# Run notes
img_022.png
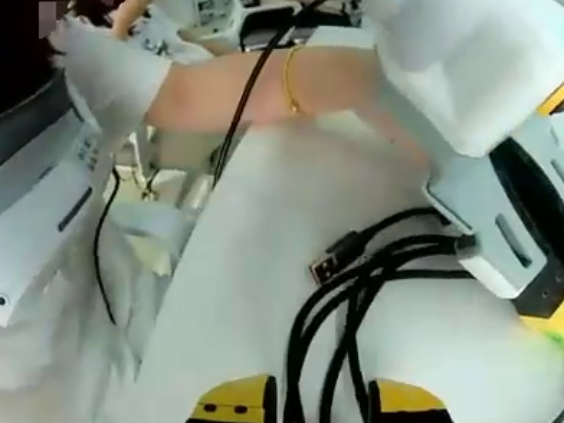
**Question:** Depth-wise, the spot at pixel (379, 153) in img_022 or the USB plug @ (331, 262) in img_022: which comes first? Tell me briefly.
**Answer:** It looks like the USB plug @ (331, 262) in img_022 is nearer.

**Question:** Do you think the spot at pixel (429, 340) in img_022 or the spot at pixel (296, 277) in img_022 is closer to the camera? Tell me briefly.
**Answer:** That would be the spot at pixel (429, 340) in img_022.

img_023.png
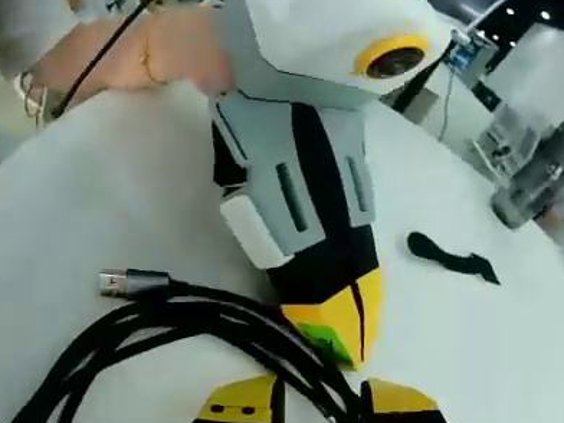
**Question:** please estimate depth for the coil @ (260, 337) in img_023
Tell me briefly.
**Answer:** Depth: 12.5 centimeters.

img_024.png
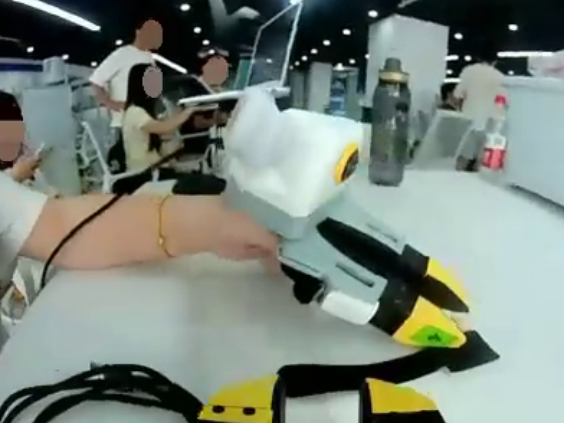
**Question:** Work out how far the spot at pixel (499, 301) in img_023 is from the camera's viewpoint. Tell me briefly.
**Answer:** The spot at pixel (499, 301) in img_023 sits about 23.3 centimeters away.

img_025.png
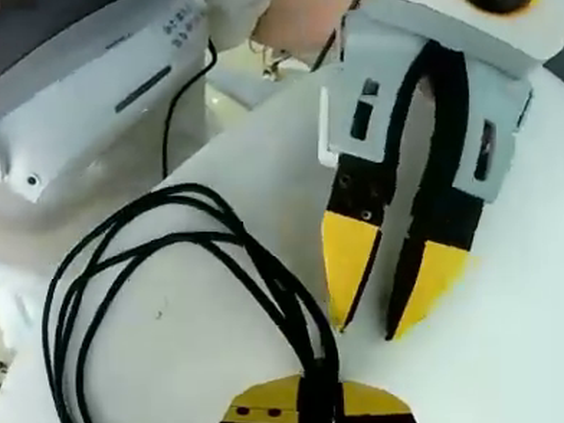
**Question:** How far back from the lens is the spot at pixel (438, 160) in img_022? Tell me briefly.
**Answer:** Somewhere near 10.9 centimeters.

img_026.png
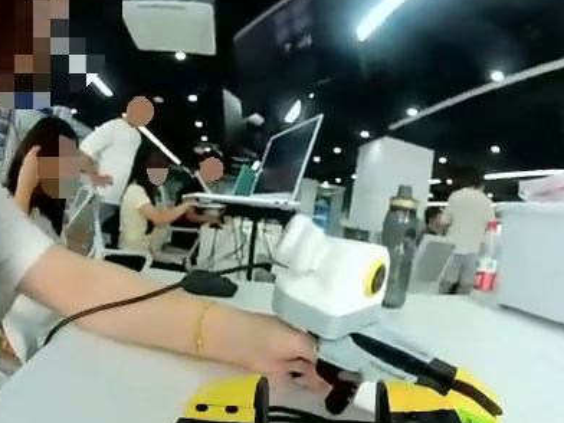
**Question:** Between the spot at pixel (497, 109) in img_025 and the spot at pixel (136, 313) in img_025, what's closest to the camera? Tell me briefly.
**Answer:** The spot at pixel (497, 109) in img_025 is closer.

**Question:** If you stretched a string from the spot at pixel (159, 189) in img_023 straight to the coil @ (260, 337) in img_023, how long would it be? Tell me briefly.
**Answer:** It's about 9.9 centimeters.

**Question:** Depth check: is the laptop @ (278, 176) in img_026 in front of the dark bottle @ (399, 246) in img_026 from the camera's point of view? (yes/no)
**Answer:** No.

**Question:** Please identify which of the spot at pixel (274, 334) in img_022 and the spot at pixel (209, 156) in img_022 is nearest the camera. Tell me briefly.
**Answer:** Going with the spot at pixel (274, 334) in img_022.

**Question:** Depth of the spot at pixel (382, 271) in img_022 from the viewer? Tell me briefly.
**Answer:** Around 14.9 centimeters.

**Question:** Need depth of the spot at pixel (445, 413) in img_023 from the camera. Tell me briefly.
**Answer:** Roughly 13.2 centimeters.

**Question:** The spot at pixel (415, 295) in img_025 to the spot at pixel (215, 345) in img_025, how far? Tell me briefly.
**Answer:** approx 9.2 centimeters

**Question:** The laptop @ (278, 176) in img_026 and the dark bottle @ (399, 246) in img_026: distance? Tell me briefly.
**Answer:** Just about 44.3 centimeters.

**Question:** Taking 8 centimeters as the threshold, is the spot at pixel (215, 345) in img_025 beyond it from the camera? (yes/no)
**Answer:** Yes.

